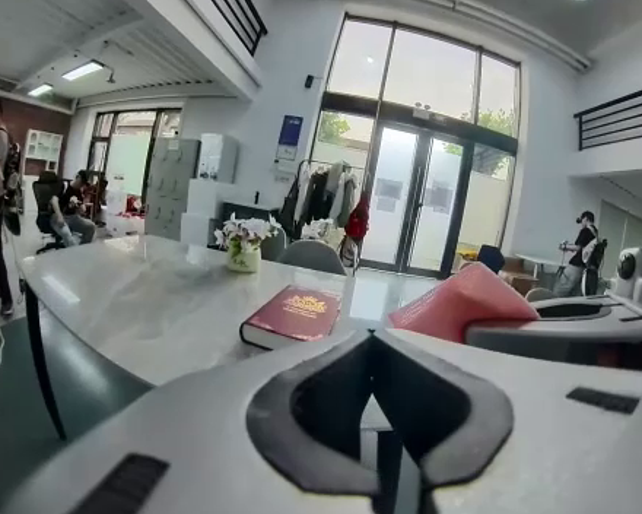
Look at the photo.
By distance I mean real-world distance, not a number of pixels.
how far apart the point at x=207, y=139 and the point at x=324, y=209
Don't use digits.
two hundred four centimetres
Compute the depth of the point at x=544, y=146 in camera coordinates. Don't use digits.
two hundred twenty centimetres
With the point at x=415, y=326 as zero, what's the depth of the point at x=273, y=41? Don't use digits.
two hundred fifty-four centimetres
